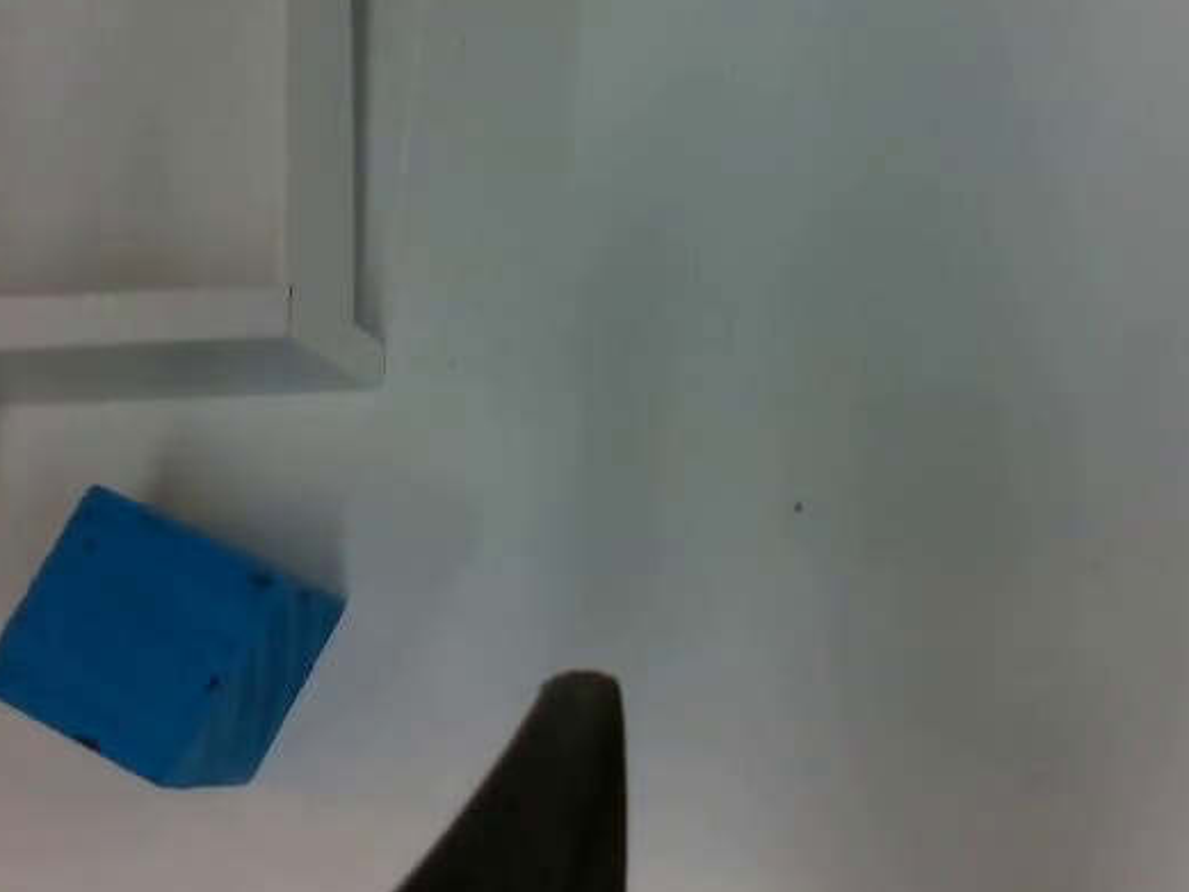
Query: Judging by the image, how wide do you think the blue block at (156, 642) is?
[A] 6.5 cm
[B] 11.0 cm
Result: A
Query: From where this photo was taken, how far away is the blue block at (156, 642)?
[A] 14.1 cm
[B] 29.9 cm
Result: B
